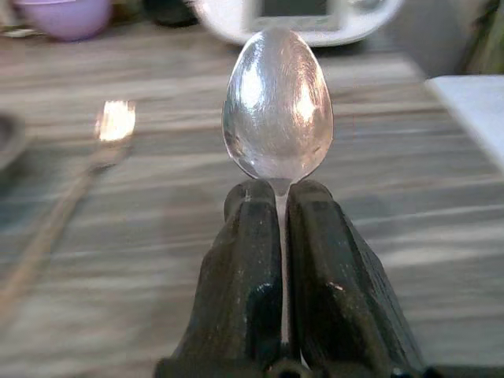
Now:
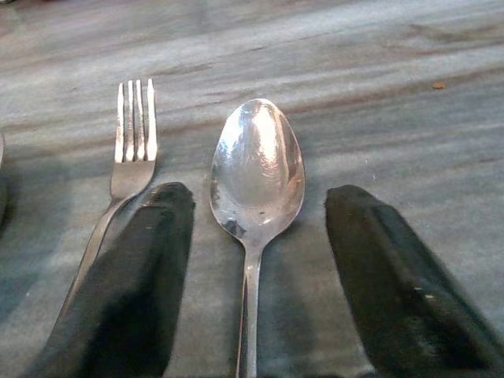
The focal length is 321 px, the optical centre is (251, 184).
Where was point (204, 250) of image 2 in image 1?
[142, 193]
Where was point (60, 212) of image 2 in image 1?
[55, 172]
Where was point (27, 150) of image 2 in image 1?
[34, 138]
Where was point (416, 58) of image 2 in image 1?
hidden
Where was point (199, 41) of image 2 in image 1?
[169, 82]
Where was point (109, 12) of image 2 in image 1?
[106, 55]
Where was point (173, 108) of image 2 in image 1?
[141, 121]
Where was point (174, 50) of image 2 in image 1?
[150, 86]
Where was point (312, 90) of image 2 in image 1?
hidden
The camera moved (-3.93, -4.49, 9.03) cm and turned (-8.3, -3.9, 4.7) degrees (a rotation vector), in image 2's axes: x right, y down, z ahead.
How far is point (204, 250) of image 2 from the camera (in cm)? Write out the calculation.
Match in image 1: (142, 193)
Lens distortion: small
With the camera's turn undone = (142, 193) rotated by (8.3, 3.9, -4.7) degrees = (165, 155)
Parallax in y = 155 - 250 = -95 px
Pixels from centre = 155 - 184 = -29 px
Depth = (focal length · move down - pixels from centre · move ahead) / parallax = (321 · (-4.49) - (-29) · 9.03) / (-95) = (-1441.29 - (-261.87)) / (-95) = -1179.42 / (-95) = 12.4 cm
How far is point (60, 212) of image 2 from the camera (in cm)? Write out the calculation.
Match in image 1: (55, 172)
Lens distortion: small
With the camera's turn undone = (55, 172) rotated by (8.3, 3.9, -4.7) degrees = (80, 141)
Parallax in y = 141 - 212 = -71 px
Pixels from centre = 141 - 184 = -43 px
Depth = (focal length · move down - pixels from centre · move ahead) / parallax = (321 · (-4.49) - (-43) · 9.03) / (-71) = (-1441.29 - (-388.29)) / (-71) = -1053 / (-71) = 14.8 cm
